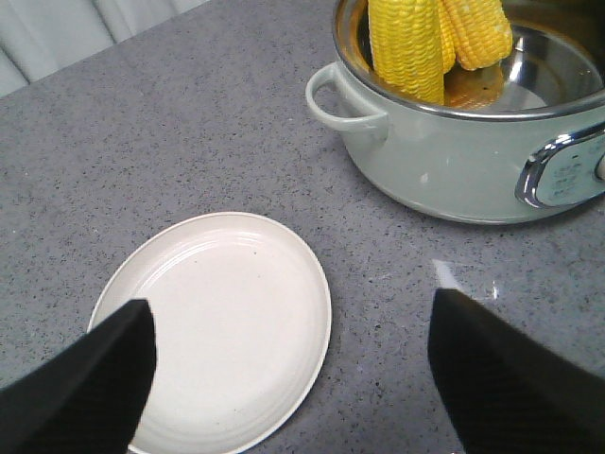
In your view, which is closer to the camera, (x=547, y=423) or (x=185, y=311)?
(x=547, y=423)

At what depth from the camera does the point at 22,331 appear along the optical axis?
0.426 metres

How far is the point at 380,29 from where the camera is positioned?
306 millimetres

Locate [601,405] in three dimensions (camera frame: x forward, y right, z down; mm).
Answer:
(69, 46, 29)

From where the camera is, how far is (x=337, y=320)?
37.0 centimetres

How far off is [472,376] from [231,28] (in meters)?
0.621

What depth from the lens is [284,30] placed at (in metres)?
0.610

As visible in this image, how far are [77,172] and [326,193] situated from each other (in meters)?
0.288

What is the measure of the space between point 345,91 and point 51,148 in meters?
0.395

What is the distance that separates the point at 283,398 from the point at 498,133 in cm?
22.5

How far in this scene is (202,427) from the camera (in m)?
0.334

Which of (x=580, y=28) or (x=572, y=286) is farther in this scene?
(x=580, y=28)

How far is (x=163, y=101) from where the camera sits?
0.575 metres

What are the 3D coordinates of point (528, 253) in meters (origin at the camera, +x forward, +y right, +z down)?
(0.371, 0.186, 0.036)

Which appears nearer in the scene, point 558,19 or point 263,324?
point 263,324

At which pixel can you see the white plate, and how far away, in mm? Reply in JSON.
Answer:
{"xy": [226, 323], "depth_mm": 380}

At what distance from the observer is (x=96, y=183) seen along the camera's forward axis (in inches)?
20.26

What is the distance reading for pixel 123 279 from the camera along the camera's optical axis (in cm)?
40.5
